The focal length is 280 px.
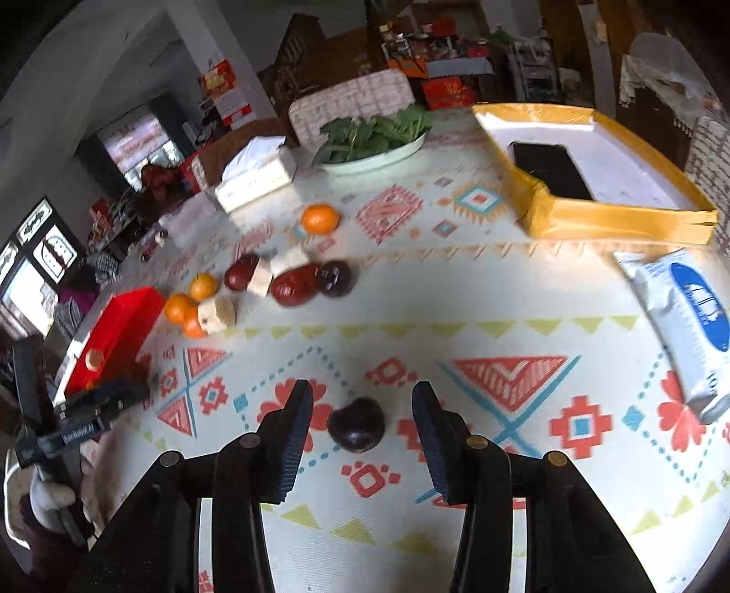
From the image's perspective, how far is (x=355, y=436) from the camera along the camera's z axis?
123 millimetres

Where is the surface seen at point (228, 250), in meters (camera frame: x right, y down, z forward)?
(-0.184, -0.089, 0.351)

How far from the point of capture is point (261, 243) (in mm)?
321

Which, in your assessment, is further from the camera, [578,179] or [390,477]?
[578,179]

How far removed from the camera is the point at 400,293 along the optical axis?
19.3 centimetres

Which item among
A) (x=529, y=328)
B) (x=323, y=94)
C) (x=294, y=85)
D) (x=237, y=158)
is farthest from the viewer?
(x=294, y=85)

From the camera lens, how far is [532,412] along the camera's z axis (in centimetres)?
11.4

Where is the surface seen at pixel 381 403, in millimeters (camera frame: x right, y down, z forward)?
(11, 49, 148)

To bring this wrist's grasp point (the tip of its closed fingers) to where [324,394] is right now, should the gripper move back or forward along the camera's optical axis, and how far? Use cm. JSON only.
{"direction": "forward", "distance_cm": 3.5}

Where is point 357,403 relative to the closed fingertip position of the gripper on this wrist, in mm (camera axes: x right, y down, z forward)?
(-3, 7, 4)

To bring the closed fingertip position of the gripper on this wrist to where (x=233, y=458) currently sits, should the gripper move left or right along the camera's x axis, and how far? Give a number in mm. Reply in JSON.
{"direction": "left", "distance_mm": 37}

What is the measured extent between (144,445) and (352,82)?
1001mm

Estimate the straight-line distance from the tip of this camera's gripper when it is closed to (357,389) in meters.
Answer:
0.03

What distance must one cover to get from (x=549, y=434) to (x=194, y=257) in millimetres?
489

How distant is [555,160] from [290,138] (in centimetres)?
89.5

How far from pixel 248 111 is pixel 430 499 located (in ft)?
9.66

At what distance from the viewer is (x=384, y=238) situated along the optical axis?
9.43 inches

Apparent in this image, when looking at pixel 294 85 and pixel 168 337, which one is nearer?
pixel 168 337

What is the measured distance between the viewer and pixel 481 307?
6.43 inches

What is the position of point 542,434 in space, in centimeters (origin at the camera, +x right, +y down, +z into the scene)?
(8.8, 5.8, 10.5)

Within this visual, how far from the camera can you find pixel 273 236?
32.1 cm

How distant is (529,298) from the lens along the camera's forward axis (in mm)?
154

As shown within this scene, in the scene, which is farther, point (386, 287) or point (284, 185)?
point (284, 185)

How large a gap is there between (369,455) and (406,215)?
0.21 m

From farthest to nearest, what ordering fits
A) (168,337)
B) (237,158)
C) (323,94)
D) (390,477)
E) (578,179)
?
(323,94), (237,158), (168,337), (578,179), (390,477)

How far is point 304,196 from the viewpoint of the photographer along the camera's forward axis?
0.37 meters

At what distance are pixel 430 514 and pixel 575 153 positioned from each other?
0.41 meters
